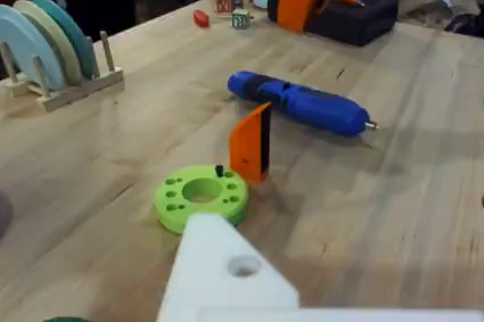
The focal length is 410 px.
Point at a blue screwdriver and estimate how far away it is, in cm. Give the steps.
Position in the image: (319, 108)
Edges: (228, 81), (377, 126)
Size in pixels = sqrt((377 - 228)^2 + (126 - 81)^2) = 156 px
Physical size: about 21.5 cm
Depth = focal length * physical size / size in pixels = 410 * 21.5 / 156 = 56.5 cm
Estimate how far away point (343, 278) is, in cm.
35.1
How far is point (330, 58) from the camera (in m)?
0.74
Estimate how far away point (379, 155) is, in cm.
50.3
